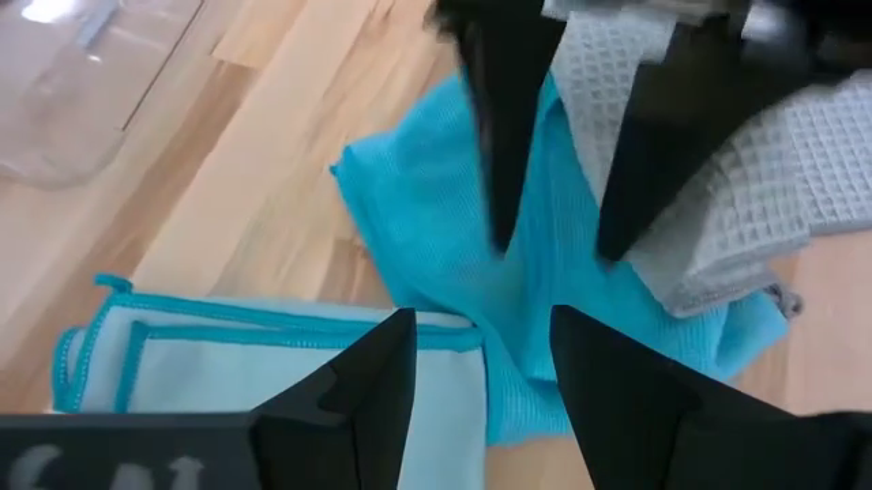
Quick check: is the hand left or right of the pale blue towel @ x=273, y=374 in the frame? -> right
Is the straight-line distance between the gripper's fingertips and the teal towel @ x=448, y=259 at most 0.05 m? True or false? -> False
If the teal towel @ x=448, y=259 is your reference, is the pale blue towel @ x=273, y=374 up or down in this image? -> down
